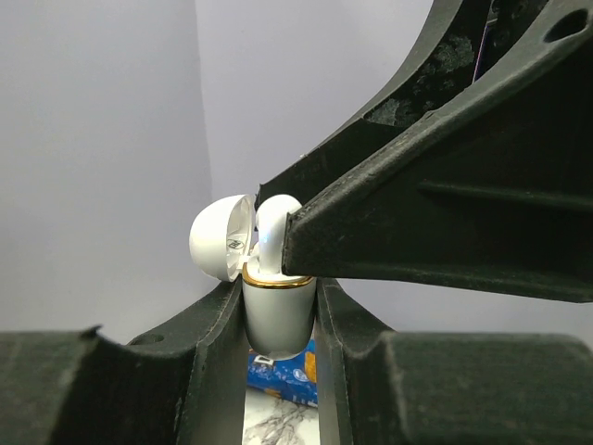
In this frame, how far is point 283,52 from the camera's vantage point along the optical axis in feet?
2.35

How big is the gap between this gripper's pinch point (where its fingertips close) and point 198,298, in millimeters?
837

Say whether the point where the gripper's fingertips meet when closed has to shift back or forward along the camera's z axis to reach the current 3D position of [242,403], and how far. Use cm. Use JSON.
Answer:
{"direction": "back", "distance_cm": 2.8}

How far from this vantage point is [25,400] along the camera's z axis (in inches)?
1.21

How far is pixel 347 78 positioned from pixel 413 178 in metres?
0.65

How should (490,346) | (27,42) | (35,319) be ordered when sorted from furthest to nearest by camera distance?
1. (35,319)
2. (27,42)
3. (490,346)

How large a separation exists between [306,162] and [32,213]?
1.977 ft

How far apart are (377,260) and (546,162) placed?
5.0cm

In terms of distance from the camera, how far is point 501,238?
0.10 meters

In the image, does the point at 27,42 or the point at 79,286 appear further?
the point at 79,286

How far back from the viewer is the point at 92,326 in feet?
2.21

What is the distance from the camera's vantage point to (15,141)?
0.52m

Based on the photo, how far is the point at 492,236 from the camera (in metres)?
0.09

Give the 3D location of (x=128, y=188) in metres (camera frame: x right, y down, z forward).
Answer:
(-0.332, -0.074, 0.702)

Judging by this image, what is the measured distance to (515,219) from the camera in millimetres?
94

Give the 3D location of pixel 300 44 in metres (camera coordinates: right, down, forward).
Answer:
(0.003, -0.353, 0.697)

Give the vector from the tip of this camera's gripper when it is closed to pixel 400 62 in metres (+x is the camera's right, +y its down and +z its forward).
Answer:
(0.184, -0.305, 0.479)

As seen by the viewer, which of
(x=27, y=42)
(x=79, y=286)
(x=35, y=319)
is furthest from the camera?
(x=79, y=286)

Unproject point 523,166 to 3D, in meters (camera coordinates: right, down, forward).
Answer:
(0.056, -0.015, 0.090)

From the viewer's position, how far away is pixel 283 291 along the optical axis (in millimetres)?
103

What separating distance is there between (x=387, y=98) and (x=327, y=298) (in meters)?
0.07

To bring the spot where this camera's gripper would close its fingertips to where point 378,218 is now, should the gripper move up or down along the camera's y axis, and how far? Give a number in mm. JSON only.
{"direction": "up", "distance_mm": 21}

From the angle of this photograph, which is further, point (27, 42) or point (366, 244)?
point (27, 42)

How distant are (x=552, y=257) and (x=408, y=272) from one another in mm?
42

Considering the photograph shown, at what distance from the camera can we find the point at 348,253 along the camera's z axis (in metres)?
0.09

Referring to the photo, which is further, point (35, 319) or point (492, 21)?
point (35, 319)
